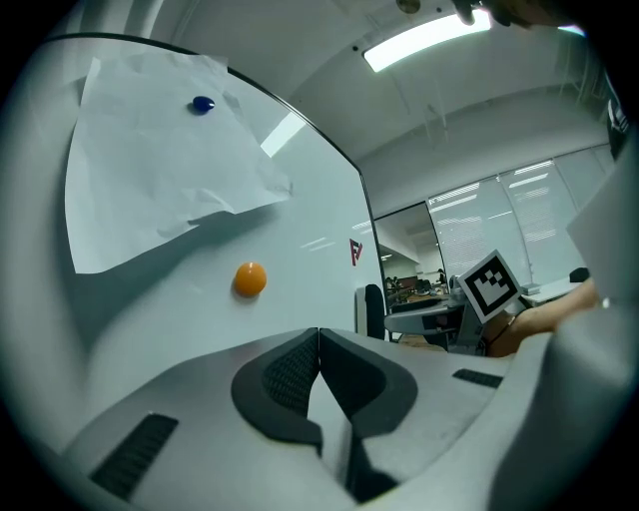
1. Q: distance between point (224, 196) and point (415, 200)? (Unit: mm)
Estimated: 2494 millimetres.
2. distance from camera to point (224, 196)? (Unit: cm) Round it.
Point (224, 196) sits about 12 centimetres away.
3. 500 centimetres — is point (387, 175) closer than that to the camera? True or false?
True.
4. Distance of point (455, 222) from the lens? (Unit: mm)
It's roughly 1608 millimetres from the lens.
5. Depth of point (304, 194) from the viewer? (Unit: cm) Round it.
I'd estimate 23 centimetres.
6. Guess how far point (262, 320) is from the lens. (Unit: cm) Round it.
Depth: 13 centimetres.
